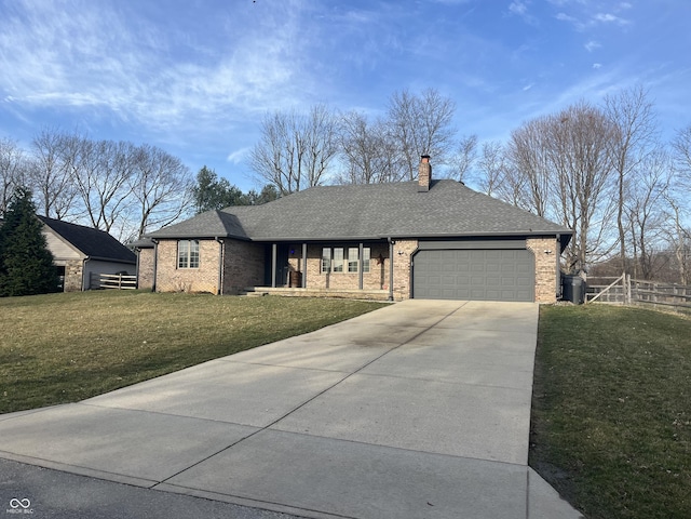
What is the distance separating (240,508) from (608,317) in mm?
13091

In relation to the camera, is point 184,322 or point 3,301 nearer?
point 184,322

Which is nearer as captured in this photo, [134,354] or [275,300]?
[134,354]

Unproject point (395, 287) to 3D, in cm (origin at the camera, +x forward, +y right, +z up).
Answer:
(1923, 207, -114)

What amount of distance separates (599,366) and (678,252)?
1424 inches

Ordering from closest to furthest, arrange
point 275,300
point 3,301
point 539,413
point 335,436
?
point 335,436 → point 539,413 → point 275,300 → point 3,301

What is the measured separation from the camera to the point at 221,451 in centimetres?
414

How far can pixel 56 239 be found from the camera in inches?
1171

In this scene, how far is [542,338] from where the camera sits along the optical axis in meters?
10.3

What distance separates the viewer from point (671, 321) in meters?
13.1

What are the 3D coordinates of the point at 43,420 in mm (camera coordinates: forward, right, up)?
(5023, -3252, -1728)

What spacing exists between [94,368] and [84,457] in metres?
4.06

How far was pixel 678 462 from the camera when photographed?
4020 millimetres

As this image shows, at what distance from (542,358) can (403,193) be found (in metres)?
16.7

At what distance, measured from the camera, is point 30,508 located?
3.13 meters

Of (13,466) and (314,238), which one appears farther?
(314,238)

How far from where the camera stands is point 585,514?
10.7 ft

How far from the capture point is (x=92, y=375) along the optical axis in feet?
23.3

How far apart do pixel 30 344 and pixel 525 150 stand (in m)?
34.0

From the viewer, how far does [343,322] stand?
41.3ft

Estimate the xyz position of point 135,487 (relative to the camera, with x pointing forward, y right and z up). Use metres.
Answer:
(3.44, -1.55, -1.68)

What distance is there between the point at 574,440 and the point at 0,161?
49583 mm

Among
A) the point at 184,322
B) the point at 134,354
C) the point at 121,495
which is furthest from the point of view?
the point at 184,322
